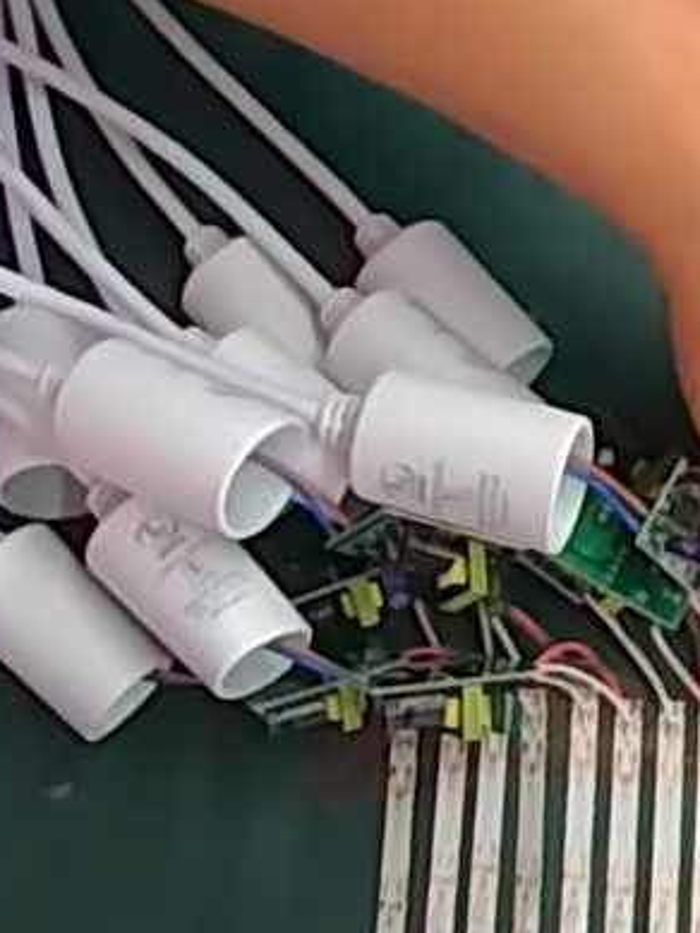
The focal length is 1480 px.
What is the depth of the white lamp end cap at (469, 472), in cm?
29.2
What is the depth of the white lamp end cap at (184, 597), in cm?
30.6
